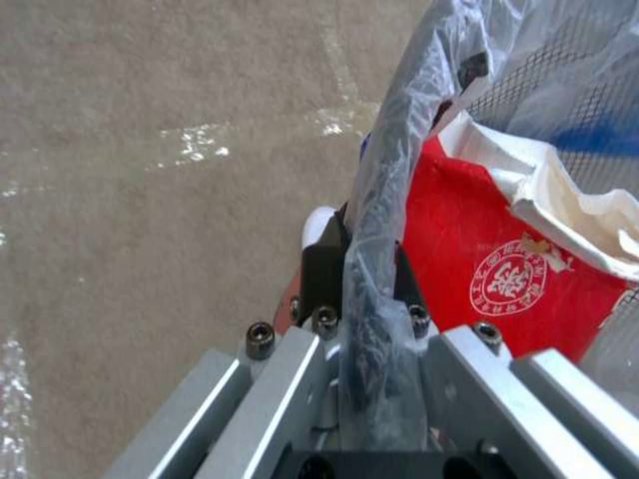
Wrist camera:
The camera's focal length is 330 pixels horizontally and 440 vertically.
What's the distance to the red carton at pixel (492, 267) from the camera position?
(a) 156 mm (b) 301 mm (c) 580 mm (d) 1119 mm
a

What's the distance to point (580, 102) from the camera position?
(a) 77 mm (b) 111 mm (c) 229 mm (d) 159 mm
d

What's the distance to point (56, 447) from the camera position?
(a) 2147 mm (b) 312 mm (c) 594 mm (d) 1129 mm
b

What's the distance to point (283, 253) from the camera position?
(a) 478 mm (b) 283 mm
a

